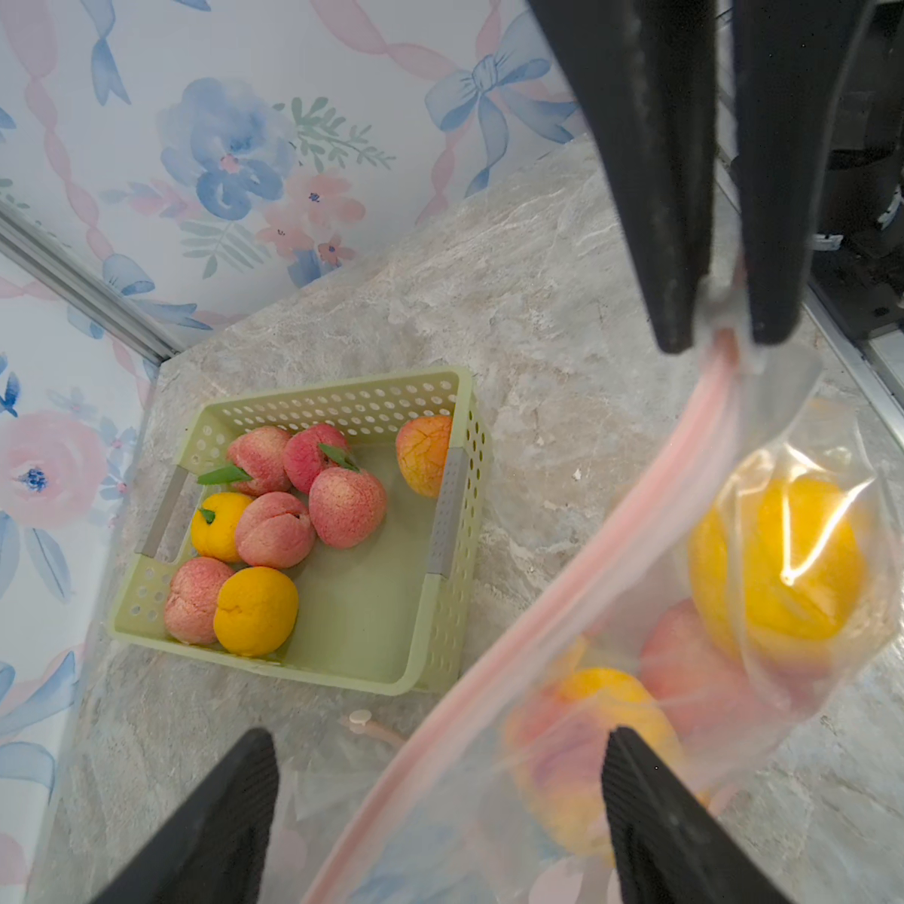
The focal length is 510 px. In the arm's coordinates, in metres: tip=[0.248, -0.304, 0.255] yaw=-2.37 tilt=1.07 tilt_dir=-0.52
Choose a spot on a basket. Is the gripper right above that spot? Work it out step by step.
Basket: pixel (374, 638)
Where the gripper would land: (447, 745)
Offset right in the picture ≈ -0.176 m
Offset up in the picture ≈ 0.079 m
Picture right, in the arm's axes = (cos(yaw), sin(yaw)) = (cos(-2.37), sin(-2.37)) = (-0.717, -0.697)
Picture up, in the arm's axes = (-sin(yaw), cos(yaw)) = (0.697, -0.717)
Move = offset right × picture right + offset up × picture up = -0.176 × (-0.717, -0.697) + 0.079 × (0.697, -0.717) = (0.181, 0.066) m
Target = tip + move = (0.248, -0.304) + (0.181, 0.066) = (0.429, -0.238) m
Distance to move = √(0.181² + 0.066²) = 0.193 m
Lined up (within 0.02 m)? 0.193 ≥ 0.02, so no
